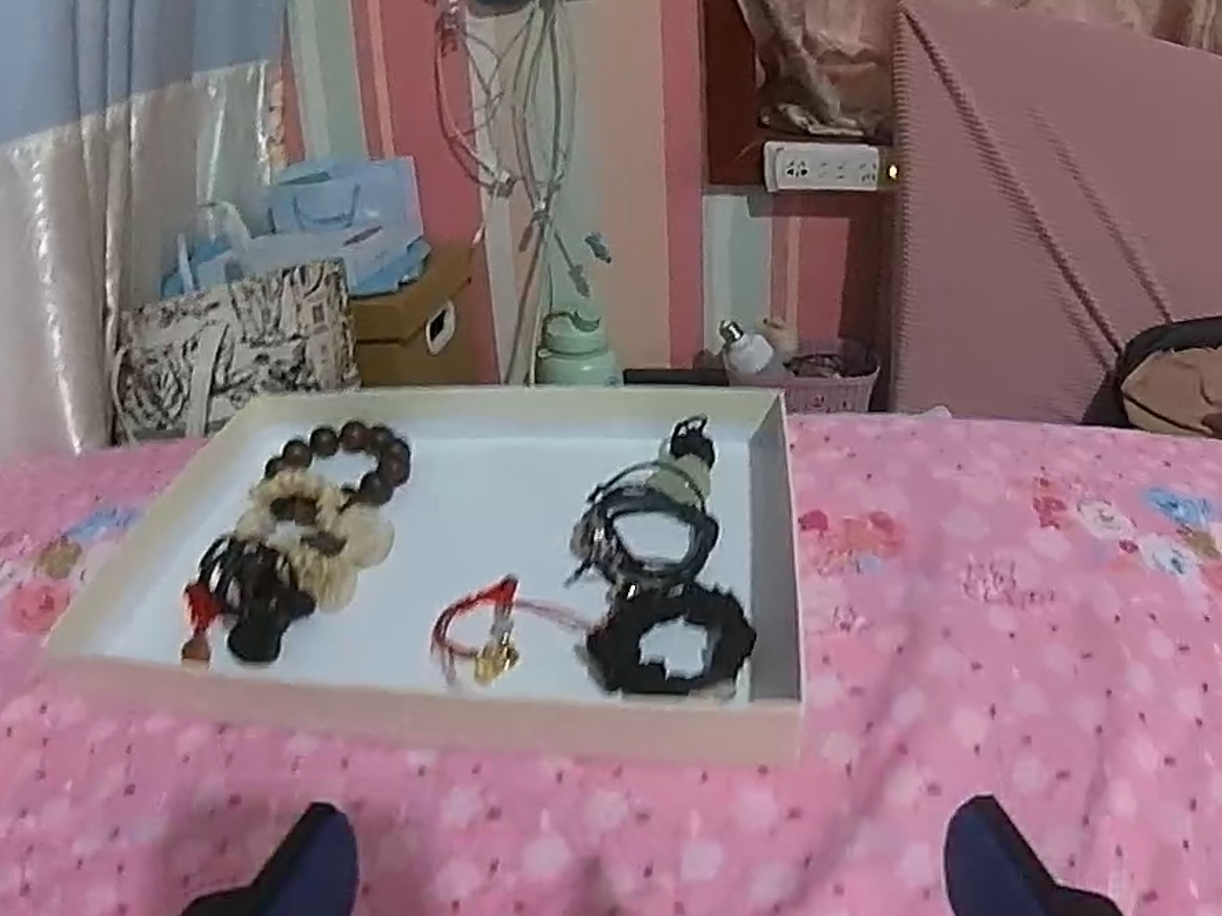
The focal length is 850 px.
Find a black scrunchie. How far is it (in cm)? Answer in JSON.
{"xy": [616, 645], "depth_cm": 34.2}
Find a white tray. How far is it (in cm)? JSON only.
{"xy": [509, 466], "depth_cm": 47.5}
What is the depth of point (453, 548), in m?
0.42
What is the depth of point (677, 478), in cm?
44.6
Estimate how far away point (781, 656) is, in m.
0.33
